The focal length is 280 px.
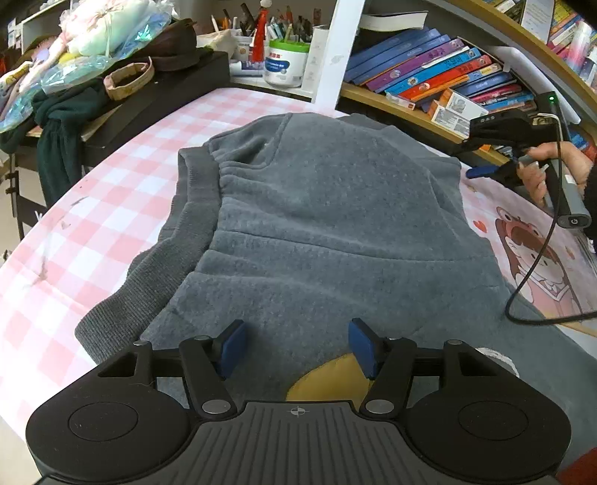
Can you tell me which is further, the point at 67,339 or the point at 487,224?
the point at 487,224

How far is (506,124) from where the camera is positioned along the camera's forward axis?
23.8cm

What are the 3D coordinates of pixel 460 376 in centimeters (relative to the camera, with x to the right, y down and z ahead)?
(4.7, 3.5, 6.6)

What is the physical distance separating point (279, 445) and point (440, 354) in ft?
0.220

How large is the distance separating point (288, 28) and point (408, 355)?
0.663 m

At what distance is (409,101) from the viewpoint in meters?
0.464

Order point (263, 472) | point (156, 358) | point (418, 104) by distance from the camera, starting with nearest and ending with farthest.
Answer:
1. point (263, 472)
2. point (156, 358)
3. point (418, 104)

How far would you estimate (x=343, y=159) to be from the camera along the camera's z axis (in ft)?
0.667

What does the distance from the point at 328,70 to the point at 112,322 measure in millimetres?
486

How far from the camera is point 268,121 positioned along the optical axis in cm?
24.9

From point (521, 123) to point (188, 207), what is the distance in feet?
1.213

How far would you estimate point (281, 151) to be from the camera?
0.739ft

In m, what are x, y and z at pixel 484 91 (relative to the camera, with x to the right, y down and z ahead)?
(0.384, -0.344, 0.406)

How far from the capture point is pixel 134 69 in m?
0.327

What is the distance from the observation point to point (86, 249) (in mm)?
176

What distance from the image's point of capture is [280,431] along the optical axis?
0.051 metres

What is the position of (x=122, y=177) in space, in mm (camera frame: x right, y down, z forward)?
(-184, -82, 238)

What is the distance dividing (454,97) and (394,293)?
0.456 meters

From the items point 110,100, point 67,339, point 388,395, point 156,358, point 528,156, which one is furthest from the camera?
point 110,100

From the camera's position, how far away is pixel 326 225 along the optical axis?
0.199 m

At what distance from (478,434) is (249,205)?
0.642ft

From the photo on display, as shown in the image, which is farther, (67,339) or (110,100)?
(110,100)
